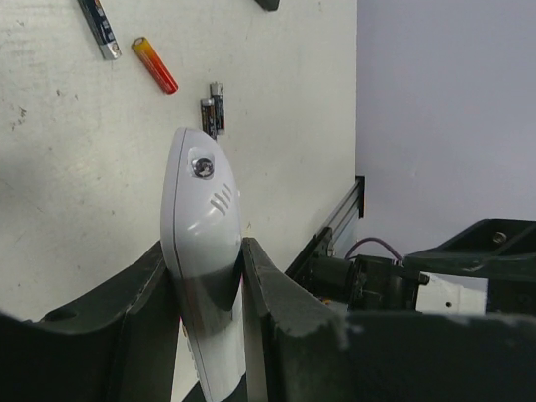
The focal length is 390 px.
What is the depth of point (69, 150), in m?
0.217
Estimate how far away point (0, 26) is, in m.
0.178
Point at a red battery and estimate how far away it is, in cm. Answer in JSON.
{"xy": [141, 47], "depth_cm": 24.4}
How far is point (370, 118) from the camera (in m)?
0.734
